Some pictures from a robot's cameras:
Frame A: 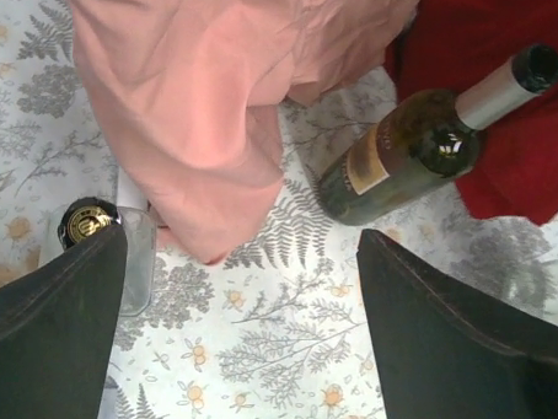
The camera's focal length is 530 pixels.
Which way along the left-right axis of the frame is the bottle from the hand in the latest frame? Right
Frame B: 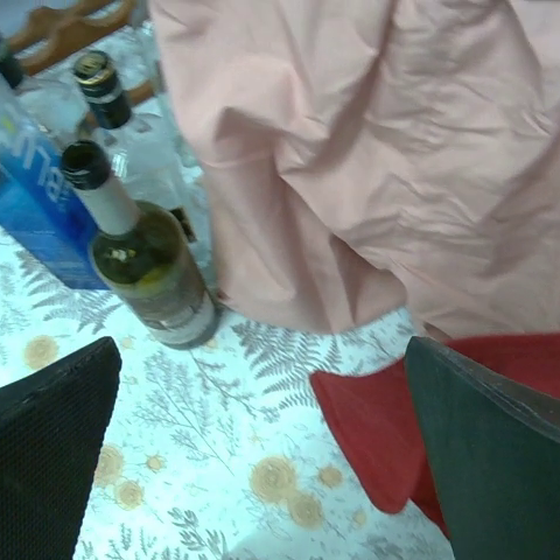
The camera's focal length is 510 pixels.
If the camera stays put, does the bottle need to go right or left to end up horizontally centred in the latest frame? Right
